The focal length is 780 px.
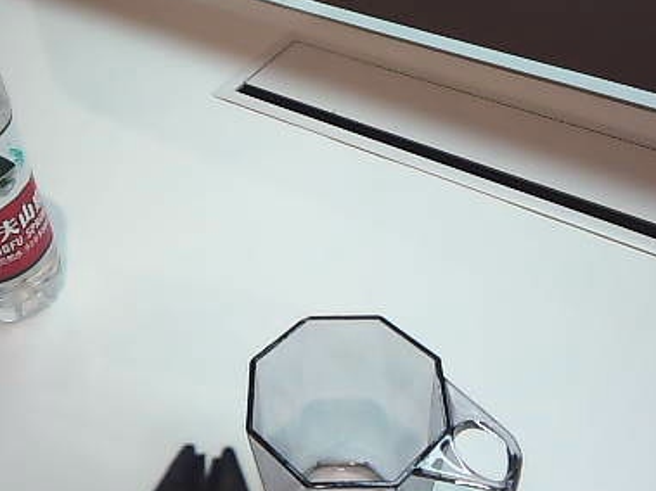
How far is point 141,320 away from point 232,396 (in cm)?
7.9

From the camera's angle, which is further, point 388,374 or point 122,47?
point 122,47

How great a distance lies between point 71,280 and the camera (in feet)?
1.61

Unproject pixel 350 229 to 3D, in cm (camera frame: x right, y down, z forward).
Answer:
(1.5, -1.1, 52.7)

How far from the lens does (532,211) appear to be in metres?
0.54

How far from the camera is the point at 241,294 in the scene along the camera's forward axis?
1.588 feet

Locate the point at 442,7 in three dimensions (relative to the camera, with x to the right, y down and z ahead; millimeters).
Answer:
(95, -198, 646)

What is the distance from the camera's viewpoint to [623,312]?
48.0 centimetres

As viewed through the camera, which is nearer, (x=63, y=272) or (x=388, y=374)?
(x=388, y=374)

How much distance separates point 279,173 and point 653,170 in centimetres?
26.5

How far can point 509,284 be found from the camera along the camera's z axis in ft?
1.62

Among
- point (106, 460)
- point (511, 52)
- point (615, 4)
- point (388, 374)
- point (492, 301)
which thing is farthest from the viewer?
point (511, 52)

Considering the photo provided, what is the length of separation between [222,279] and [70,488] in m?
0.15

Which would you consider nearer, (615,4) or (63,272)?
(63,272)

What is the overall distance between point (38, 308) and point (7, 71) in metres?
0.29

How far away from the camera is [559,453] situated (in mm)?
414

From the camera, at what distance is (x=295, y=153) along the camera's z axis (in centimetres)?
58.4

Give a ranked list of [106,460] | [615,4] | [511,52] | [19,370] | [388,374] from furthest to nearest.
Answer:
1. [511,52]
2. [615,4]
3. [19,370]
4. [106,460]
5. [388,374]

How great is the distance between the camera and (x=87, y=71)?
66.0 centimetres

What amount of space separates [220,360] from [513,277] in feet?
0.61

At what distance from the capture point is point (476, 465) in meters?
0.41

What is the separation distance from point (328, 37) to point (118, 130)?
217 mm

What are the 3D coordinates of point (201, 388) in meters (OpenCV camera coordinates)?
(-0.069, 0.078, 0.435)
